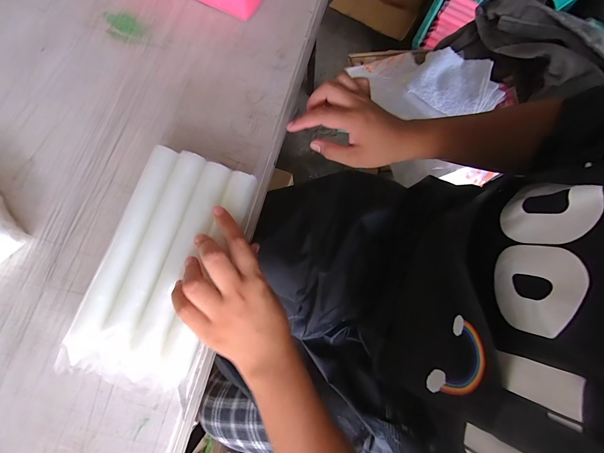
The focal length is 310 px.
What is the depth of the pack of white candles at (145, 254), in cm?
30.0
